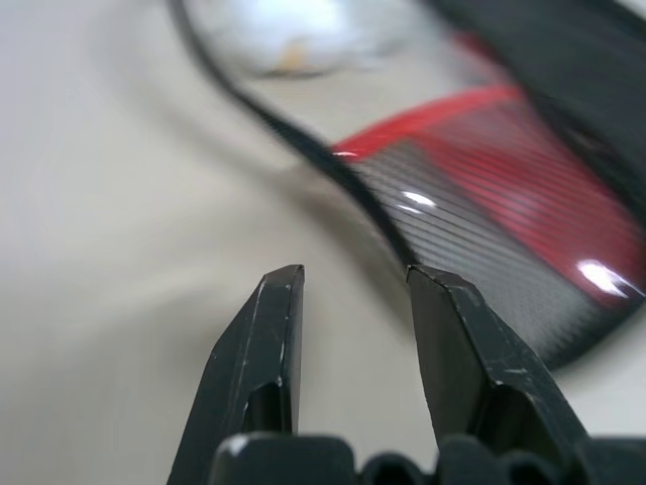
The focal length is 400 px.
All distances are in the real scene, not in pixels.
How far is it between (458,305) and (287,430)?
1.50 inches

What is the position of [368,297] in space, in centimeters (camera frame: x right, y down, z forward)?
(1.6, 1.8, 13.7)

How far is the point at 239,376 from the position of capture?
63mm

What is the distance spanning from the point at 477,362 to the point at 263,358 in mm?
35

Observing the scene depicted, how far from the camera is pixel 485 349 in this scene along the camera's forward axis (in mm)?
66

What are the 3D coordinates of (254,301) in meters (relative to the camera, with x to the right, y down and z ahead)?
(-0.013, 0.011, 0.077)

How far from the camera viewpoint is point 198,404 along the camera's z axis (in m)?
0.060

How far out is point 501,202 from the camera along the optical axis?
161 mm

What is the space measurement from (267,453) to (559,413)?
0.044 metres

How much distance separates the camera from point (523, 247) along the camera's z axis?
154 mm

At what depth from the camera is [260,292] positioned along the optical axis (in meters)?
0.079

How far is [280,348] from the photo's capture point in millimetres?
66

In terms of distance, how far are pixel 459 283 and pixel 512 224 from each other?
8.7cm

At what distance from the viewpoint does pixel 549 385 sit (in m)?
0.063

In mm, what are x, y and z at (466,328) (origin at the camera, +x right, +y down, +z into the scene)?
(25, 15, 69)

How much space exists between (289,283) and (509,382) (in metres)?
0.044

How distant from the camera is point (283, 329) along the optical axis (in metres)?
0.070
